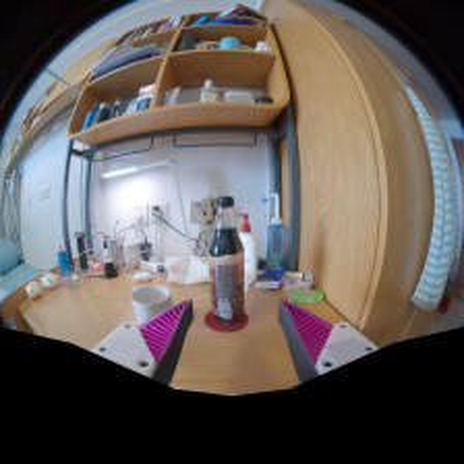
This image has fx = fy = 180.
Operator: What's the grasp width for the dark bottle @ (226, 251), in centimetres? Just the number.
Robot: 6
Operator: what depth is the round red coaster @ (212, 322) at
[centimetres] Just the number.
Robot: 33
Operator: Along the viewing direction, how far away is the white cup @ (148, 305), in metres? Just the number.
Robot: 0.26
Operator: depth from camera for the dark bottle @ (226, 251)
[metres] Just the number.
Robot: 0.30
